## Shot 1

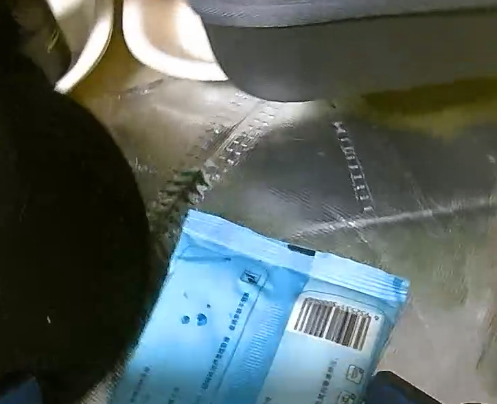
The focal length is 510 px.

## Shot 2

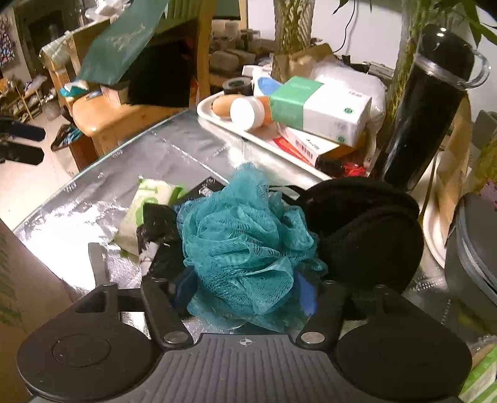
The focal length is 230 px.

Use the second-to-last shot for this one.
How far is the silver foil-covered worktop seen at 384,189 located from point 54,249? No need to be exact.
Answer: Approx. 0.12 metres.
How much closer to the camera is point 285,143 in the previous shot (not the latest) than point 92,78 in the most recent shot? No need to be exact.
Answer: 0.34 metres.
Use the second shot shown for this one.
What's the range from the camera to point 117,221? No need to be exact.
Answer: Approx. 0.27 metres.
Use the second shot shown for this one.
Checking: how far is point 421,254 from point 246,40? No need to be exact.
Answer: Approx. 1.05 metres.
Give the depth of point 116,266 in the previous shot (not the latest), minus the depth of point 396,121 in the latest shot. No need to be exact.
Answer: -0.05 metres.
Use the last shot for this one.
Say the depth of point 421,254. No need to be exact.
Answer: Approx. 0.17 metres.
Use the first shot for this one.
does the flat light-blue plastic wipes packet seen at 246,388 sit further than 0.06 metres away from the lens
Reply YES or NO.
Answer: YES.
